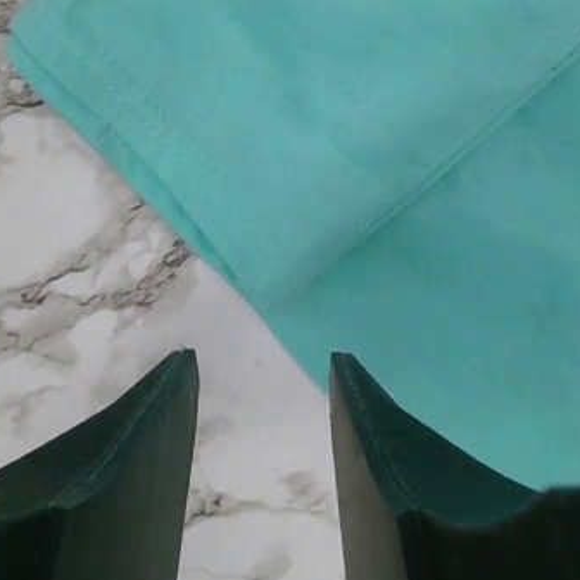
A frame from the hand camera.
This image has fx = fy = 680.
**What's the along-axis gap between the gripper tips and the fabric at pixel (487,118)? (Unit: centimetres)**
7.5

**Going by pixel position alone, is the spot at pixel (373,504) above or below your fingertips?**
below

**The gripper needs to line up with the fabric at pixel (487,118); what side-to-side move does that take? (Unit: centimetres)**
6.2 right

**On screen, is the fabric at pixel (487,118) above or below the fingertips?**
above

